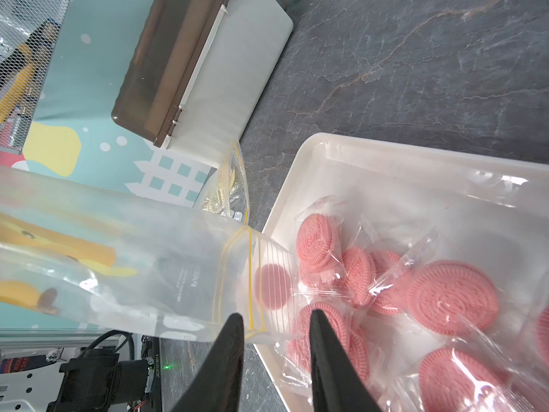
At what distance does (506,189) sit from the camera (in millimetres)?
144

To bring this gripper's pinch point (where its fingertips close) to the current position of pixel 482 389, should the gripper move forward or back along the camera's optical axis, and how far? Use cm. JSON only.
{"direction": "forward", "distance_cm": 1.7}

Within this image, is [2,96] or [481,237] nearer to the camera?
[481,237]

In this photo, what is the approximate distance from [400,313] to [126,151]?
2.061 ft

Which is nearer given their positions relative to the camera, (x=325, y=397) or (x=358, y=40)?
(x=325, y=397)

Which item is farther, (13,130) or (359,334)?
(13,130)

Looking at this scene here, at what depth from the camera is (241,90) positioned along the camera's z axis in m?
0.440

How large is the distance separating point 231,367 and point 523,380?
13.3 cm

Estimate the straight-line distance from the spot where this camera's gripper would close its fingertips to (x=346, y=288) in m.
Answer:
0.100

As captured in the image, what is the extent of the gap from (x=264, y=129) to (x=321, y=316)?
0.377 metres

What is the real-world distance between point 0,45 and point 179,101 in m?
0.241

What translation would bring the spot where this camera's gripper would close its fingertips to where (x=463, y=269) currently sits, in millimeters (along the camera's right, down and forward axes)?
(104, -15, 32)

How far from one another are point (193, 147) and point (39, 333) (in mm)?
695

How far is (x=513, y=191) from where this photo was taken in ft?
0.464

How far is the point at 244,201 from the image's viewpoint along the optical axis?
398mm

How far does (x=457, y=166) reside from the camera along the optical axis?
16.3cm

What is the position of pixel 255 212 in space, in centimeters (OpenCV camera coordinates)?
(-3.1, 0.8, 36.7)

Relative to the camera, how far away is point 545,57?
15.2 cm

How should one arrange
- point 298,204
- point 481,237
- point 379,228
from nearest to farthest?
point 481,237 → point 379,228 → point 298,204

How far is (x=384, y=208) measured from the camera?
0.667 feet

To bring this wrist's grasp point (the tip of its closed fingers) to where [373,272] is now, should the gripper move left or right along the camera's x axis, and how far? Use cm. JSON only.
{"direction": "right", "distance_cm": 7.3}

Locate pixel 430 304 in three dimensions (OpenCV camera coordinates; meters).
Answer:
(0.091, 0.054, 0.138)

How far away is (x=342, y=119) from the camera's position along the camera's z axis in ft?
0.913

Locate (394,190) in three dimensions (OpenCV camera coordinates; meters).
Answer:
(0.104, -0.013, 0.201)

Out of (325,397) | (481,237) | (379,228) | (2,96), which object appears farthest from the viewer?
(2,96)

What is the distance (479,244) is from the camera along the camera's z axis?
0.488 feet

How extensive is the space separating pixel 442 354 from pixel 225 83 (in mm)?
447
